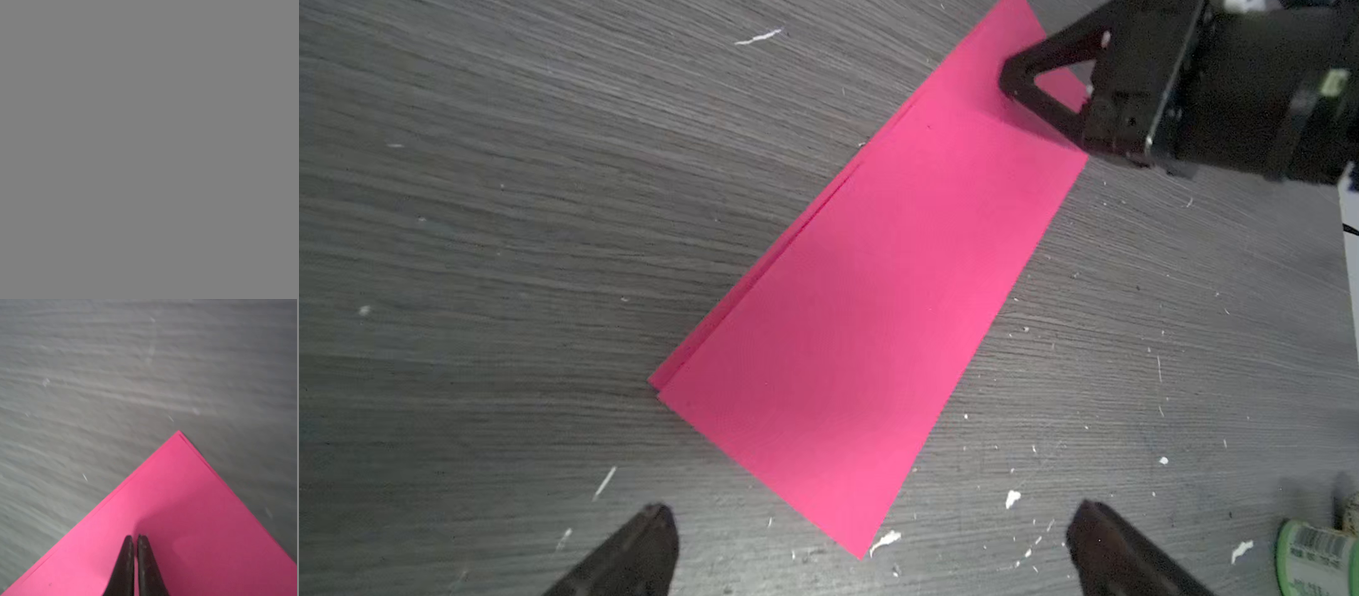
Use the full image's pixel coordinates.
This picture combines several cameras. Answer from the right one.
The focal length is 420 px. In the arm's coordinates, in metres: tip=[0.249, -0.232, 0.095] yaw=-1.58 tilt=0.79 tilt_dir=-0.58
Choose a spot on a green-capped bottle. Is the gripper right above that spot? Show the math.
Green-capped bottle: at (1341, 582)
Spot straight below the gripper: (768, 465)
Gap right in the image ≈ 0.417 m
Gap up in the image ≈ -0.111 m
Image right, in the arm's axes = (cos(yaw), sin(yaw)) = (cos(-1.58), sin(-1.58)) = (-0.009, -1.000)
Image up, in the arm's axes = (-sin(yaw), cos(yaw)) = (1.000, -0.009)
Move = gap right × image right + gap up × image up = 0.417 × (-0.009, -1.000) + (-0.111) × (1.000, -0.009) = (-0.115, -0.416) m
Target = tip + move = (0.249, -0.232) + (-0.115, -0.416) = (0.134, -0.648) m
Length of the move = √((-0.115)² + (-0.416)²) = 0.432 m
Lined up (within 0.02 m)? 0.432 ≥ 0.02, so no
